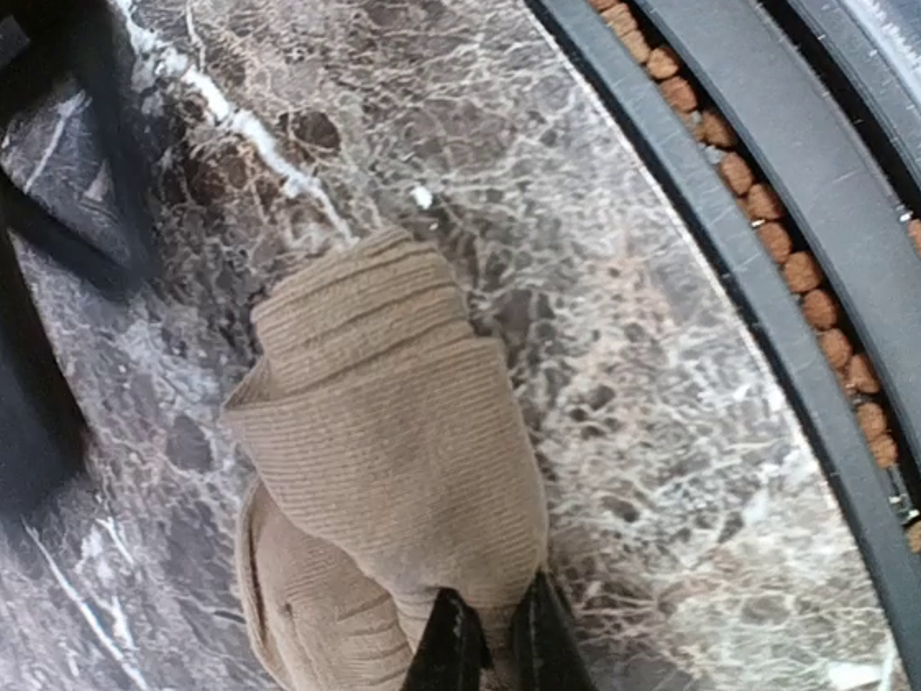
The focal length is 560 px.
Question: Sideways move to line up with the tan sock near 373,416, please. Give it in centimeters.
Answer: 2.3 centimeters to the left.

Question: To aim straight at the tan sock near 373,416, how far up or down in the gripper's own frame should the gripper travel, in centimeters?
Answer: 2.7 centimeters up.

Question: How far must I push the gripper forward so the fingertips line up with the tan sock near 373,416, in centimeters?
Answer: 2.0 centimeters.

